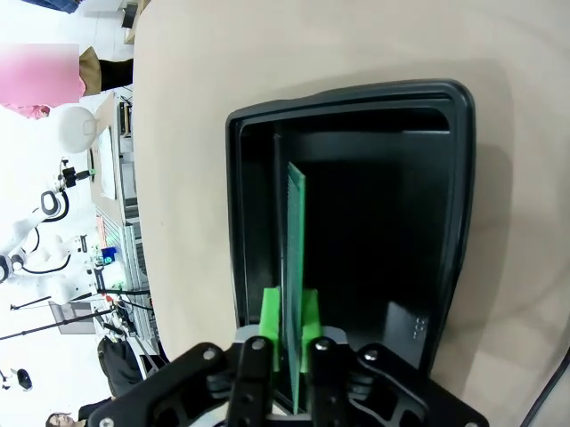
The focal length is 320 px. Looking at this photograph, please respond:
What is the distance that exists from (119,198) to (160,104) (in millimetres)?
1043

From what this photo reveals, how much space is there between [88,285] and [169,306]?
115.8 cm

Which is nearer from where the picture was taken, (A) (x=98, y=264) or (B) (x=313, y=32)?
(B) (x=313, y=32)

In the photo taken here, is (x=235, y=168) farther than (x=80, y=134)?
No

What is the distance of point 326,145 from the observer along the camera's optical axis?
16.6cm

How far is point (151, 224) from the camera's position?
1.420 ft

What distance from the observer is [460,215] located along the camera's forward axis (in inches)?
3.64

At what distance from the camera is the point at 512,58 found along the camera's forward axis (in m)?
0.087

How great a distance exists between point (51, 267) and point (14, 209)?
77.6cm

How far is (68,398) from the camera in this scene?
2109 mm

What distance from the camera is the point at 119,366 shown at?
1.369 meters

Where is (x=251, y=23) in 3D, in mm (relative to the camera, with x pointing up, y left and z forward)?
(143, 24, 197)

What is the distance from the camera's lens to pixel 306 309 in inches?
5.24

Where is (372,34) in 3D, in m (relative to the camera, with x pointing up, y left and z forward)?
(0.092, -0.043, 0.132)

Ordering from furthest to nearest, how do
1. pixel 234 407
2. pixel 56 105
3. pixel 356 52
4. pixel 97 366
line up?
pixel 97 366
pixel 56 105
pixel 356 52
pixel 234 407

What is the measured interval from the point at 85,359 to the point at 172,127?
288.2 centimetres

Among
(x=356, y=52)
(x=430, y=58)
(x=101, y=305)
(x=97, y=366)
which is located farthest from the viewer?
(x=97, y=366)

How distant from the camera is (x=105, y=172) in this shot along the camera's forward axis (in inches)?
54.70

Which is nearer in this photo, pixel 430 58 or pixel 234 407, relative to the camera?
pixel 234 407

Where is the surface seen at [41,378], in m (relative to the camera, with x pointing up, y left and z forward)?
(-1.374, 2.142, 1.955)

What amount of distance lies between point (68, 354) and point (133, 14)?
2.953 m

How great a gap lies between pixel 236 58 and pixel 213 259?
0.592 ft

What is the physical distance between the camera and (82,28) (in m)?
2.148
